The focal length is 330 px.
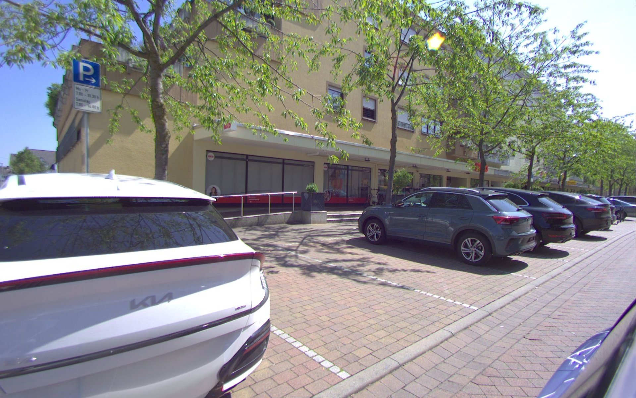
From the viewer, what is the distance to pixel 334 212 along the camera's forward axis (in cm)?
1448

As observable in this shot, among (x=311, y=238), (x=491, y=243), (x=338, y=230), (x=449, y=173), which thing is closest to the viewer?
(x=491, y=243)

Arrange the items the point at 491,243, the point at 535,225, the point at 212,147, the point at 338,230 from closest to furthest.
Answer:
the point at 491,243, the point at 535,225, the point at 338,230, the point at 212,147

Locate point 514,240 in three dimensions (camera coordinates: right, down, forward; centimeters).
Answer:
(391, 85, 640)

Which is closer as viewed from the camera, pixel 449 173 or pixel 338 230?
pixel 338 230

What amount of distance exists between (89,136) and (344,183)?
12.5m

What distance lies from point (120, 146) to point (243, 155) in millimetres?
4719

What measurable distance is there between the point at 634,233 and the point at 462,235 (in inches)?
468

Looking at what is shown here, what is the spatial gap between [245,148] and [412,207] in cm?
850

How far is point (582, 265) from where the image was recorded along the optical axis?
723 cm

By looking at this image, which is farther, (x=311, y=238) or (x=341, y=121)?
(x=311, y=238)

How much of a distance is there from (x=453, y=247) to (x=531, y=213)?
1.68 m

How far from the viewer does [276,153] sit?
15.2 m

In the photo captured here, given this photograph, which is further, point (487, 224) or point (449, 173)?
point (449, 173)

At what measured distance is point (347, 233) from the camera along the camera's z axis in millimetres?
10106

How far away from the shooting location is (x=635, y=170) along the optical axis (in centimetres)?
4593

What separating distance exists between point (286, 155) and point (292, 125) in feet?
4.78

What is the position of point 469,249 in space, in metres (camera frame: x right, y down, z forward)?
(3.29, 1.10, 6.93)

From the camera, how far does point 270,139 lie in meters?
12.6

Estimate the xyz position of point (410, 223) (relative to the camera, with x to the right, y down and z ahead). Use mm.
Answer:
(2342, 664, 7951)

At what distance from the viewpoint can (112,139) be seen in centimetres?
1100

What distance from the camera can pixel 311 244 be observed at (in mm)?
8210

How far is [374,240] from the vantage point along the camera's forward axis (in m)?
8.73
